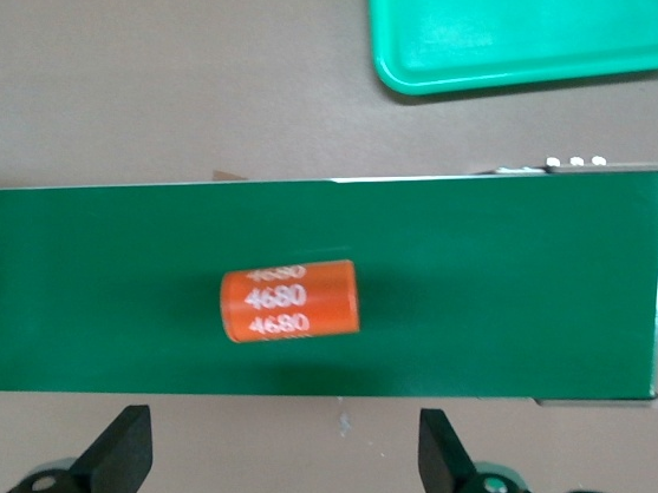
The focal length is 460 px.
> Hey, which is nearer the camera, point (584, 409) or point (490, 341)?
point (490, 341)
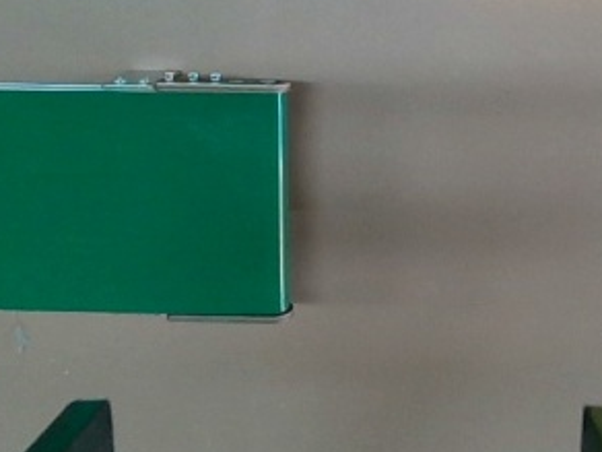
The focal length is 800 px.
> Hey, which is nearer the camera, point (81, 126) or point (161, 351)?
point (81, 126)
